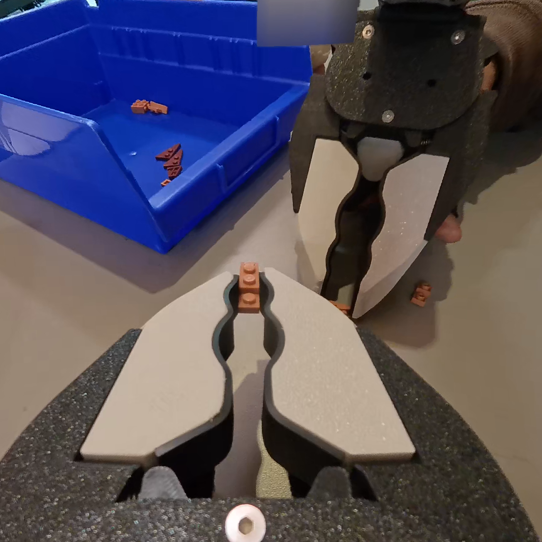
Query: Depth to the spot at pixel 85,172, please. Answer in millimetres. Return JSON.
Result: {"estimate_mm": 210}
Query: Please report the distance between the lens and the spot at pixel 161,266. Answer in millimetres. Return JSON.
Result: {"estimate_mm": 239}
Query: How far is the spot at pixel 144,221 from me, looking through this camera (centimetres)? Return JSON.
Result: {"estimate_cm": 21.5}
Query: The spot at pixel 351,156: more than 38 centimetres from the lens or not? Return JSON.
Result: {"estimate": false}
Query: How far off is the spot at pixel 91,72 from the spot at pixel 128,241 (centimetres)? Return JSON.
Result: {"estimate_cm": 27.8}
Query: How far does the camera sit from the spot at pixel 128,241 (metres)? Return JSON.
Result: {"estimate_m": 0.260}
